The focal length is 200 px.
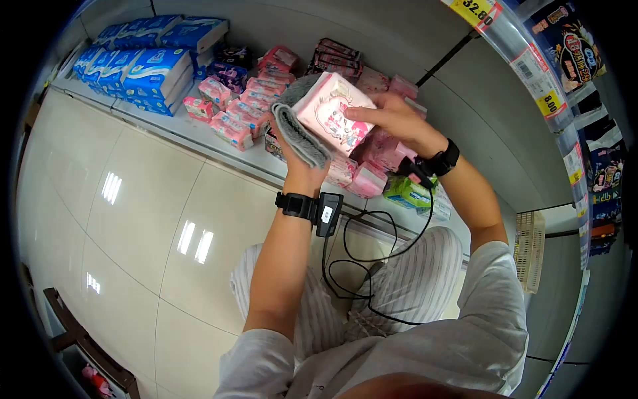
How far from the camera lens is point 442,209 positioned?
631 mm

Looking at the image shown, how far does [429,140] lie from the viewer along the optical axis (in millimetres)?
266

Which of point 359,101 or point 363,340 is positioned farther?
point 363,340

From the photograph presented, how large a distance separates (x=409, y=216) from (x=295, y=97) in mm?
551

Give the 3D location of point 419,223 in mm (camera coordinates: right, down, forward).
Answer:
(333, 88, 682)

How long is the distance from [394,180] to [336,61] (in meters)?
0.40

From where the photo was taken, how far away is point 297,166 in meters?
0.31

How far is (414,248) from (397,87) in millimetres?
458

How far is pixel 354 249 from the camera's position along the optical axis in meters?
0.81

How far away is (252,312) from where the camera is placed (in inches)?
10.28

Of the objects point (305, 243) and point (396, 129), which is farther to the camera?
point (305, 243)

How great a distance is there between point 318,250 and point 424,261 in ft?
1.35

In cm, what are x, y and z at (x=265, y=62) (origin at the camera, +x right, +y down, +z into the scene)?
(-21.0, -46.4, 55.5)

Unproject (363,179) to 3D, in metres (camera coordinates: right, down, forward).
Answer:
(0.098, -0.053, 0.541)

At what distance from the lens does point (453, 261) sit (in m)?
0.40

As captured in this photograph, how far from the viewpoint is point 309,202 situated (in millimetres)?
319

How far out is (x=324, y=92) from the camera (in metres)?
0.25

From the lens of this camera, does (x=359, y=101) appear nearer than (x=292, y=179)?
Yes

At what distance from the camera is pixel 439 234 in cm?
42.8

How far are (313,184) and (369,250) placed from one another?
0.58 m

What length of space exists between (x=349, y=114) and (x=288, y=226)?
0.19 m
